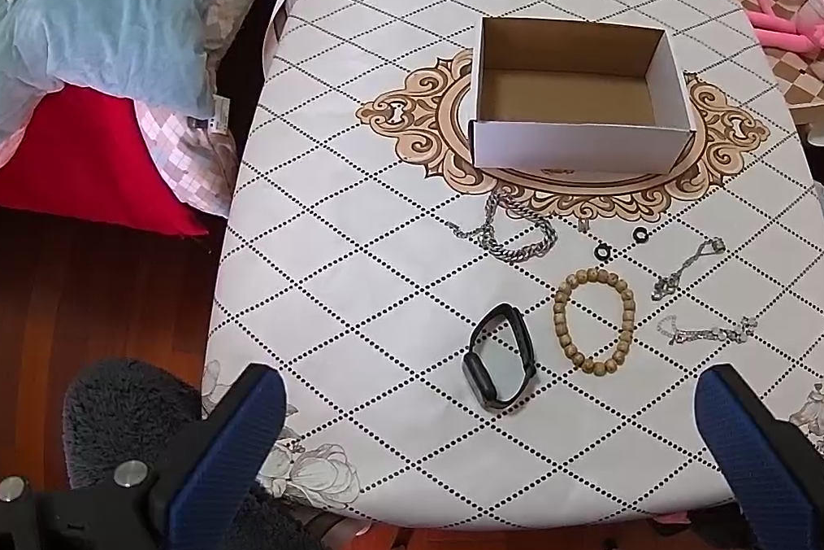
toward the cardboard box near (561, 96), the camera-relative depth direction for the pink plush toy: closer
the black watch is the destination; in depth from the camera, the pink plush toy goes closer
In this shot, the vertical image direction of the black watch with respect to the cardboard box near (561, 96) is down.
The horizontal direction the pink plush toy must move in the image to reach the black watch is left.
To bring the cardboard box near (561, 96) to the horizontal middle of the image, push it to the left.
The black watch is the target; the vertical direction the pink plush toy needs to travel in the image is down.
